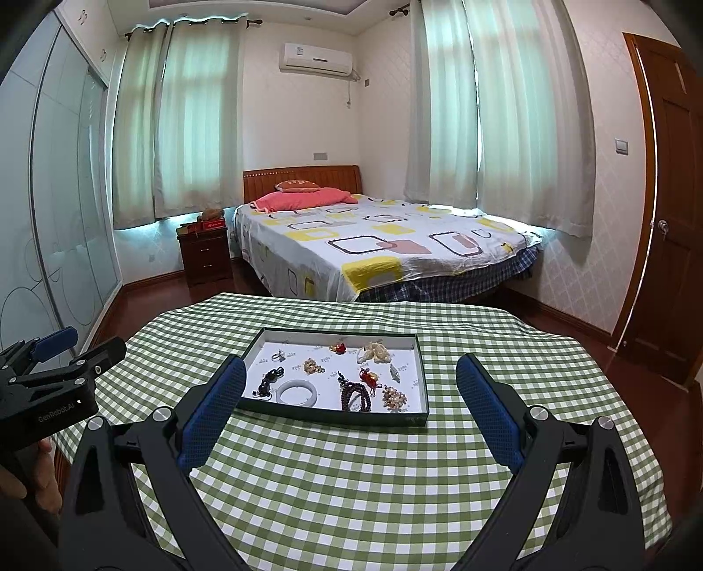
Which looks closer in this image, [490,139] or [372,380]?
[372,380]

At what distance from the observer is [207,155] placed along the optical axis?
209.4cm

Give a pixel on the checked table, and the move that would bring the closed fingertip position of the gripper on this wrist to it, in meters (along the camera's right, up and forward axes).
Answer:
(352, 483), offset (-0.001, -0.217, 0.145)

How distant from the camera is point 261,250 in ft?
5.170

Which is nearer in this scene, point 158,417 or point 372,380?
point 158,417

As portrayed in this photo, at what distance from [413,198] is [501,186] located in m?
0.904

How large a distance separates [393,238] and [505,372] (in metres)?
0.811

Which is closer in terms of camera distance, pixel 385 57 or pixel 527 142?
pixel 527 142

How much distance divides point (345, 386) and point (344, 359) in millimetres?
76

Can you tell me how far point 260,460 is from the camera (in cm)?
30.1

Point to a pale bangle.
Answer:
(298,392)

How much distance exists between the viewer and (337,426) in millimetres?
367

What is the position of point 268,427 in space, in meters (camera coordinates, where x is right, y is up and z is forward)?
(-0.128, -0.221, 0.361)

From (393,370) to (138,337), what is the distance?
655mm

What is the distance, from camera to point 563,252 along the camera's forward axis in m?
1.341

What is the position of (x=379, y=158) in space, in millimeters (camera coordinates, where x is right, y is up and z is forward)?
(298, 1341, 2690)

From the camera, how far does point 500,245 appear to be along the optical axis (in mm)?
1294

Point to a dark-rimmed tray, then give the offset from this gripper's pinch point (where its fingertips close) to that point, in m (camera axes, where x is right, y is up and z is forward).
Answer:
[334,415], offset (-0.026, -0.156, 0.231)

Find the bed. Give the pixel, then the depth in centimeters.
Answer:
[374, 246], 101.9 centimeters

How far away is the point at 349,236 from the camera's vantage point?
1.165 m

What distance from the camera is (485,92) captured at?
1408 mm
